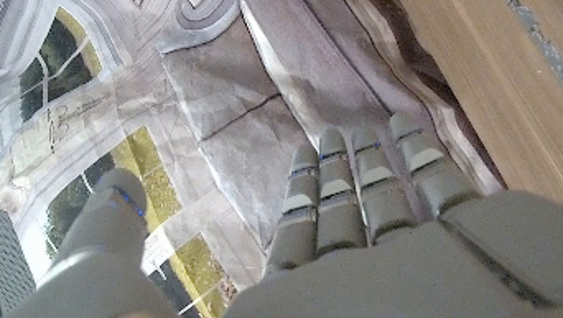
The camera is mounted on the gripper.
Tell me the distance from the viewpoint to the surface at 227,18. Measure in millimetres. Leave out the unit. 637
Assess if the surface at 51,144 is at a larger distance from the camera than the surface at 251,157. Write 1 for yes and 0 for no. 1
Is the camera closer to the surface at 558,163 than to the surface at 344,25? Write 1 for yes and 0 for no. 1
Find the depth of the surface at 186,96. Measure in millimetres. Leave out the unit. 614
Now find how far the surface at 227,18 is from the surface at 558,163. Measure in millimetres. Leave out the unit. 517
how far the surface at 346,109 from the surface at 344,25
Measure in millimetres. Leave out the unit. 116
